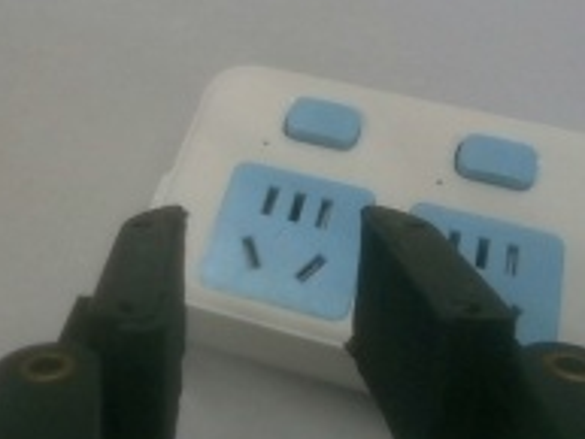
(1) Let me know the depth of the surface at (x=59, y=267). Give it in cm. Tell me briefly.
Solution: Roughly 17.6 centimeters from the viewpoint.
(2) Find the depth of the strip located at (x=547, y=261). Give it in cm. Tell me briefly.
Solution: The depth is 15.2 centimeters.
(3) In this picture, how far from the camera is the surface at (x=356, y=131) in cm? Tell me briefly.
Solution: About 16.4 centimeters.
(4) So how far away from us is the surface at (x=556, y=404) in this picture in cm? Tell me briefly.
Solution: Close to 6.7 centimeters.
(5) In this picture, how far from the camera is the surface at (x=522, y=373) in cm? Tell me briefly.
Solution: 7.1 centimeters or so.
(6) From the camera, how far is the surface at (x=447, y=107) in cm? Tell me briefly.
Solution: It's roughly 17.2 centimeters from the lens.
